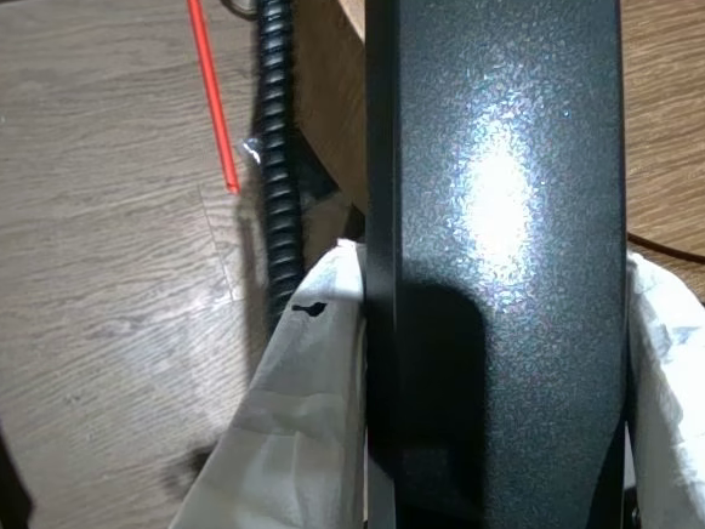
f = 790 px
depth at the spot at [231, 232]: 87.8 cm
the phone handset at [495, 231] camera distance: 9.1 cm
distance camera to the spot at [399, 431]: 9.0 cm
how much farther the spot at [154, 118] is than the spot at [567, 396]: 79.6 cm
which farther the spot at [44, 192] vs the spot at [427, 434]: the spot at [44, 192]
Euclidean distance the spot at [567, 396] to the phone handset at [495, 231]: 2.1 cm
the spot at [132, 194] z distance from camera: 87.0 cm
